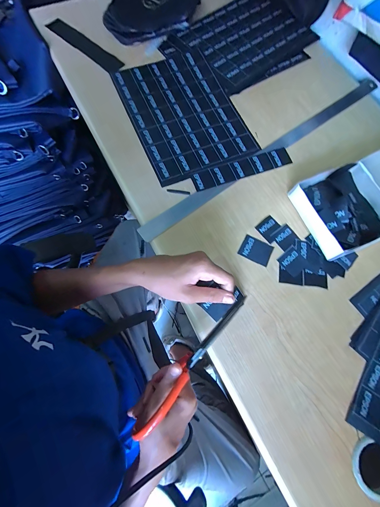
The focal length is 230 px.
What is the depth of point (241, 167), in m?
0.432
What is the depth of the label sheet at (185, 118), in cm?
46.8
